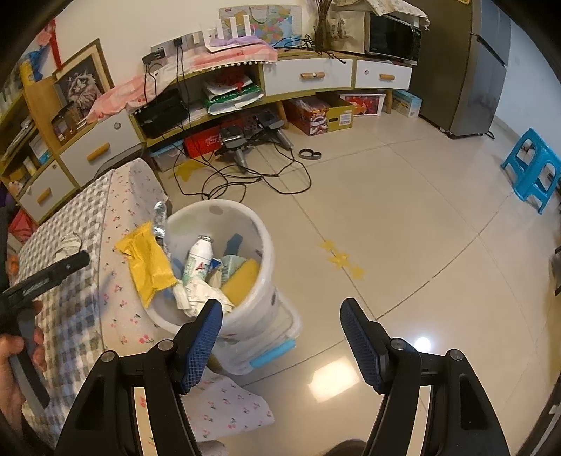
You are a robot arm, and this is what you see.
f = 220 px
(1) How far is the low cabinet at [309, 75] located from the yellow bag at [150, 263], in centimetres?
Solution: Looks like 97.2cm.
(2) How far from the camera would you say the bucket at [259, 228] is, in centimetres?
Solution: It's roughly 25.8cm from the lens.
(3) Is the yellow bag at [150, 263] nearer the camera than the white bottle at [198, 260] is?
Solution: Yes.
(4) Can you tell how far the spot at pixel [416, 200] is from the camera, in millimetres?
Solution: The spot at pixel [416, 200] sits about 681mm away.
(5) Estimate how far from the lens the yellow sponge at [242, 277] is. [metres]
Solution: 0.312m or so.
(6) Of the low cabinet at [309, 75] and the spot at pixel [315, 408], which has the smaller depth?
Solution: That's the spot at pixel [315, 408].
